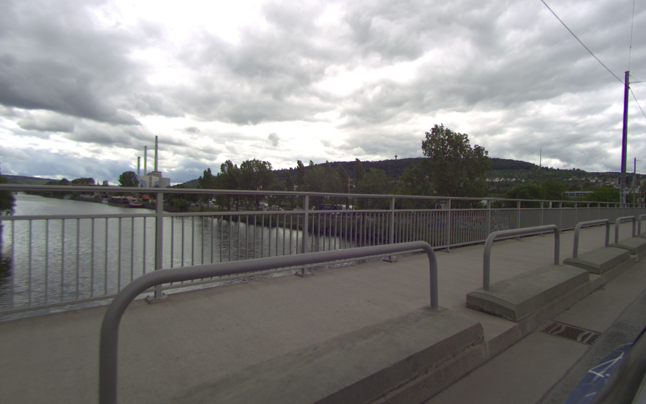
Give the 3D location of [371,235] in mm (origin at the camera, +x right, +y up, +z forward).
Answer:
(922, -607, 6572)

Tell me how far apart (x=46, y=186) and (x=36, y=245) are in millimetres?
565

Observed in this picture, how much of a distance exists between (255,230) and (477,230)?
6760 mm

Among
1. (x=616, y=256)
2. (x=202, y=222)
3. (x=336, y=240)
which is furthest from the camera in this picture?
(x=616, y=256)

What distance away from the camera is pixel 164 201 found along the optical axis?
14.1ft

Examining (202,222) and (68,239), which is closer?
(68,239)

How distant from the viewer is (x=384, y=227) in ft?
22.8

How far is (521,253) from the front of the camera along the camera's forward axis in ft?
27.6

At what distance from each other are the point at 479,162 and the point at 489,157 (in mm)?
3530

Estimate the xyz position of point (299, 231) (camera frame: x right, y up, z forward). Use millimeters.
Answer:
(-372, -454, 5629)

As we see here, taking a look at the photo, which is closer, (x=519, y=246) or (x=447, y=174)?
(x=519, y=246)

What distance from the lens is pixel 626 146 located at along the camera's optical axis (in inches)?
1011

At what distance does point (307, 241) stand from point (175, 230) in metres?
2.10

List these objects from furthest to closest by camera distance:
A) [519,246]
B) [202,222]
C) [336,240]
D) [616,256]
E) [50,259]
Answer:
1. [519,246]
2. [616,256]
3. [336,240]
4. [202,222]
5. [50,259]

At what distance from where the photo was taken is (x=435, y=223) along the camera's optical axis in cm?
819

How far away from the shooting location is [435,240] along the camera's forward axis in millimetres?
8233

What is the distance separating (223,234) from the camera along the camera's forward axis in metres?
4.69

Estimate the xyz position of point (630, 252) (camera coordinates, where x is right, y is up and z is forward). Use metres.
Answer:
(7.31, -1.15, 8.26)

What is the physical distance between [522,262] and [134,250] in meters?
7.20

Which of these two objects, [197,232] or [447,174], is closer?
[197,232]

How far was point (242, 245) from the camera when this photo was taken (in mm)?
4817

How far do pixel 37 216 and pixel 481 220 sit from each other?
9570mm

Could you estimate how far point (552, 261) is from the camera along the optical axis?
7.45 meters
